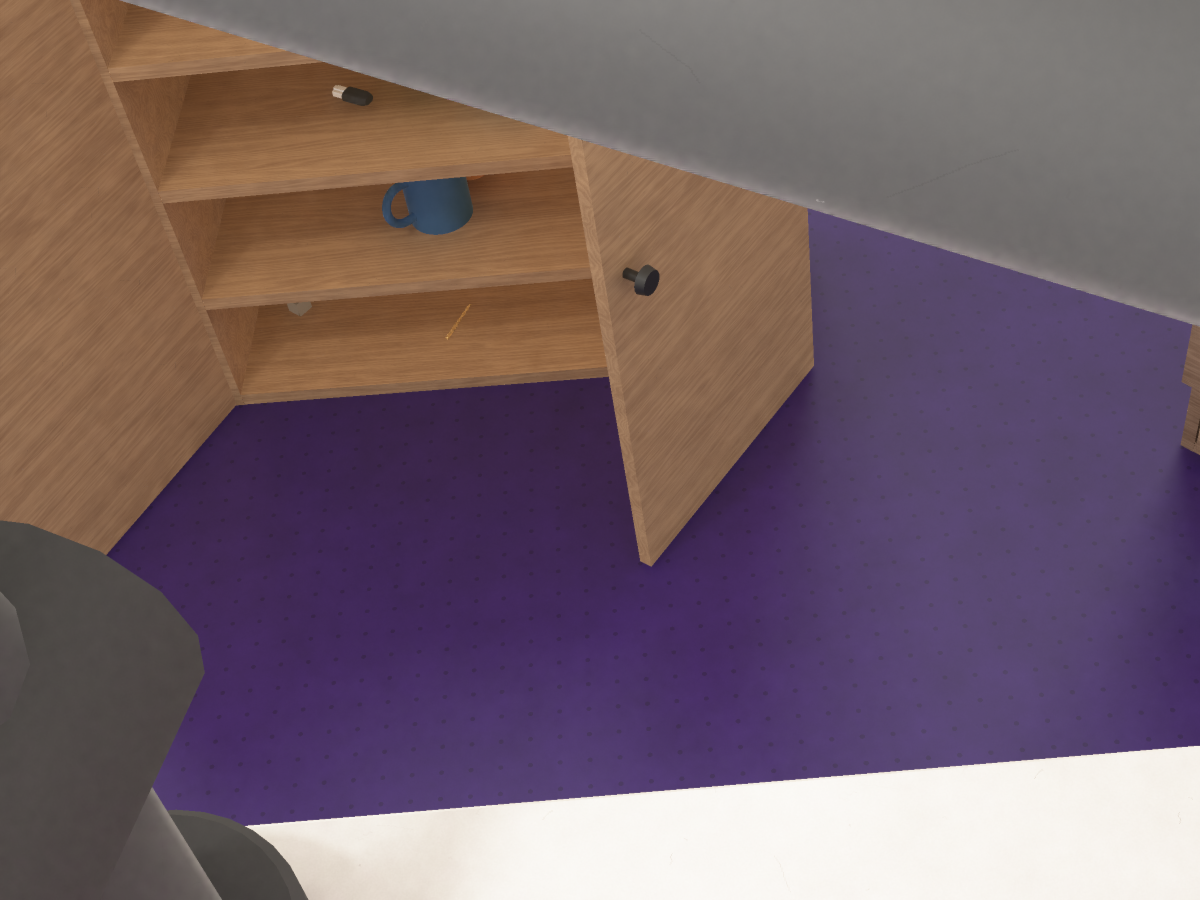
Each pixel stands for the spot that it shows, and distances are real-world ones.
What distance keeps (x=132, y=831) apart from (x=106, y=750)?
0.145 feet

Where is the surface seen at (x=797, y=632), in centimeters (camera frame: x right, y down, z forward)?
(19.7, 18.2, 170.4)

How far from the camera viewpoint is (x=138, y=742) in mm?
450

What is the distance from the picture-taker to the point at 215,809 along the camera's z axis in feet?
5.41

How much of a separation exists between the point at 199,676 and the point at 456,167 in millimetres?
1305

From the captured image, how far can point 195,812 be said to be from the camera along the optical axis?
589mm

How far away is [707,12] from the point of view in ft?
0.55

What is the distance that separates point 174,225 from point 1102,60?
173.9 centimetres

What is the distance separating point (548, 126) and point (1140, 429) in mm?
1727

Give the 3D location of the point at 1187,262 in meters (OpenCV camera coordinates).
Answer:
(0.060, -0.019, 0.174)

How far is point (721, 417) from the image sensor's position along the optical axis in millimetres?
1782

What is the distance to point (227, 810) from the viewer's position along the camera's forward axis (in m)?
1.65

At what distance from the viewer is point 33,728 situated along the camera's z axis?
42.4 cm

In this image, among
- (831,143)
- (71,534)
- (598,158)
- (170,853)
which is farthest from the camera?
(71,534)

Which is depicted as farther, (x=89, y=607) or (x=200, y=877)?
(x=200, y=877)

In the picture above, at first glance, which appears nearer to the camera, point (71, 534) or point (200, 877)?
point (200, 877)

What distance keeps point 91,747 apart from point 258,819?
1.25 m

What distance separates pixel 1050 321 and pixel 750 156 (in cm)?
183.4

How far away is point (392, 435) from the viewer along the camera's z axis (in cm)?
195.0

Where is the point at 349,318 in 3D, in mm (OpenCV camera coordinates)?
(-303, -159, 2065)

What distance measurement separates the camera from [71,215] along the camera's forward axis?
1.68 m

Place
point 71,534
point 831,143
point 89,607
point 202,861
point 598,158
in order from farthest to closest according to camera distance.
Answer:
point 71,534, point 598,158, point 202,861, point 89,607, point 831,143

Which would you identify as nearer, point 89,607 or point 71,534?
point 89,607
